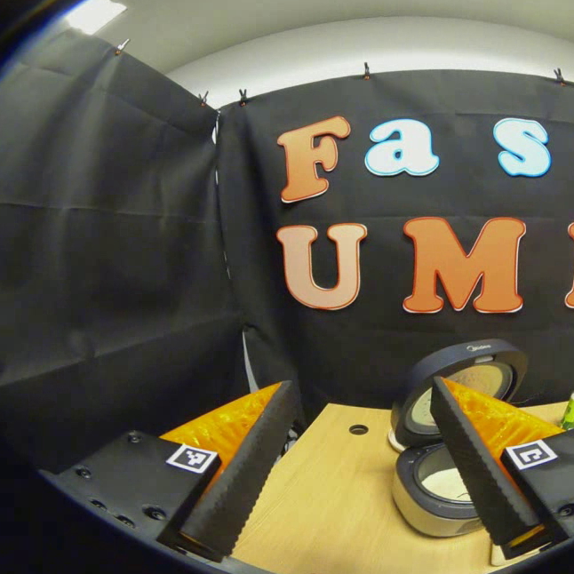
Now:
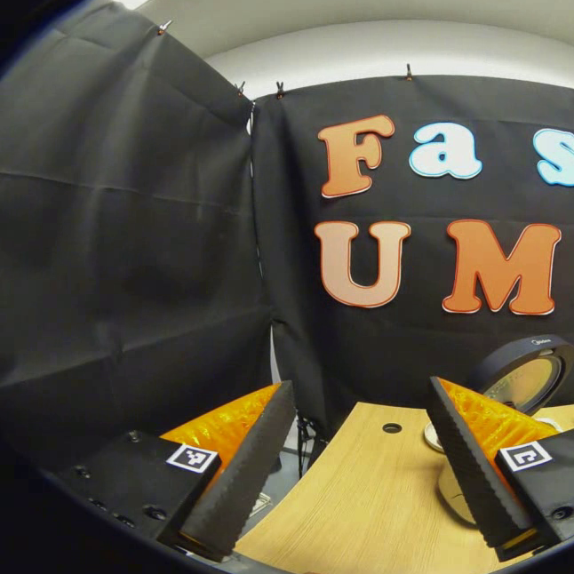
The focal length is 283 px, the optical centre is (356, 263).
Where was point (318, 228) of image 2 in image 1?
[280, 233]
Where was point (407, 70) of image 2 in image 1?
[365, 69]
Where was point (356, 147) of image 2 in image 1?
[313, 150]
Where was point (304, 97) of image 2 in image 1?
[265, 103]
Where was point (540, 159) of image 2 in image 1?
[502, 150]
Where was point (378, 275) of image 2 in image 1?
[338, 277]
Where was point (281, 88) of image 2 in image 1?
[244, 95]
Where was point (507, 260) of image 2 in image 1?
[468, 257]
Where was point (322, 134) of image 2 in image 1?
[280, 139]
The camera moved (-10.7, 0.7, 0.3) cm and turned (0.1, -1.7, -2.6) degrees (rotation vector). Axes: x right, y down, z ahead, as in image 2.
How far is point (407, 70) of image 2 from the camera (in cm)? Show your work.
Same point in image 1: (365, 69)
Lens distortion: too large to triangulate
Depth by eye ≈ 89.3 cm
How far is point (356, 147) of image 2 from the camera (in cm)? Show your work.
Same point in image 1: (313, 150)
Lens distortion: too large to triangulate
Depth by eye ≈ 94.7 cm
